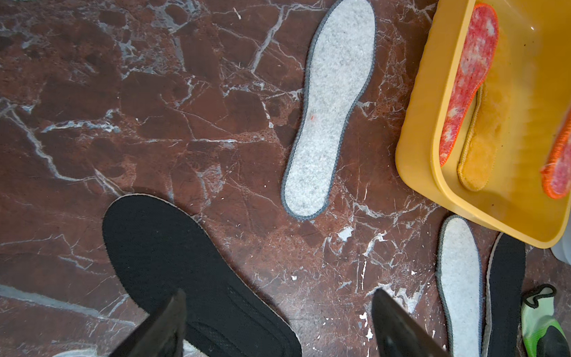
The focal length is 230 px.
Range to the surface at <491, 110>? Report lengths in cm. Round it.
Approx. 33 centimetres
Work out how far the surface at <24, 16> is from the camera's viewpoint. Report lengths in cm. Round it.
Approx. 18 centimetres
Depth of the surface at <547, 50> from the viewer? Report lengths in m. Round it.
Approx. 0.37 metres
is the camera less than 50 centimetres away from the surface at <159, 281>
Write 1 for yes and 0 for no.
1
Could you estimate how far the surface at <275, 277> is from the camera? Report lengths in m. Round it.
Approx. 0.25 metres
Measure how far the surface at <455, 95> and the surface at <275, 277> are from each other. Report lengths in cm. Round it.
Approx. 31 centimetres
